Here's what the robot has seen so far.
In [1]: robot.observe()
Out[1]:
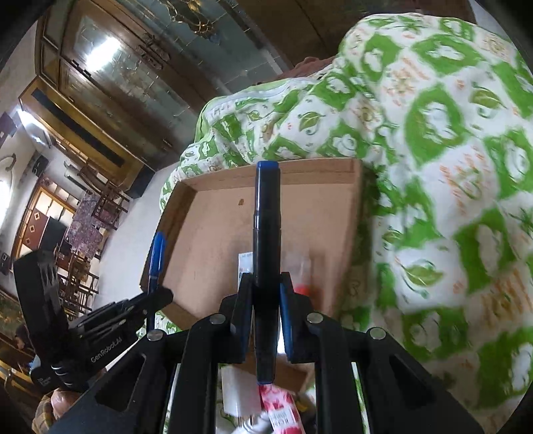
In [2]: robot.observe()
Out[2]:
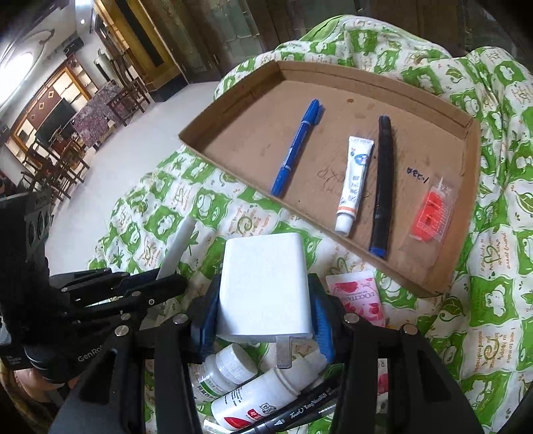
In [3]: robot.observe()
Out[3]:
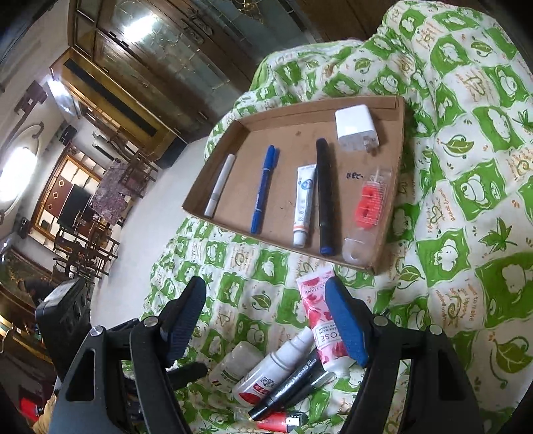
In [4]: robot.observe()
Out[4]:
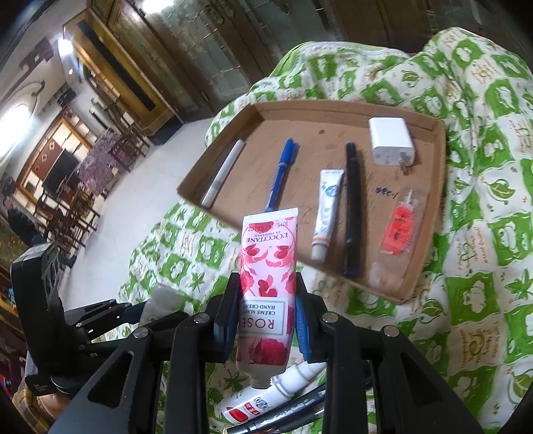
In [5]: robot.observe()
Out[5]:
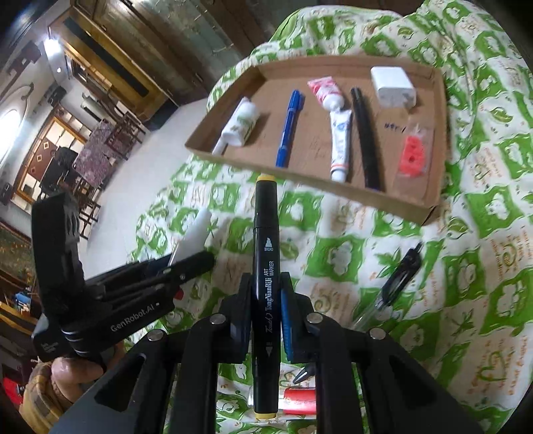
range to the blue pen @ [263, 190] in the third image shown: 10.5 inches.
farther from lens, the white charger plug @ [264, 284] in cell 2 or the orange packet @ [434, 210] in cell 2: The orange packet.
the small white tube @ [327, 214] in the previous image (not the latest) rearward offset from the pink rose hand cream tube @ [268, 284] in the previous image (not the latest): 3.3 inches.
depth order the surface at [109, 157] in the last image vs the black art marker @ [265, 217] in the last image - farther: The surface at [109, 157] in the last image.
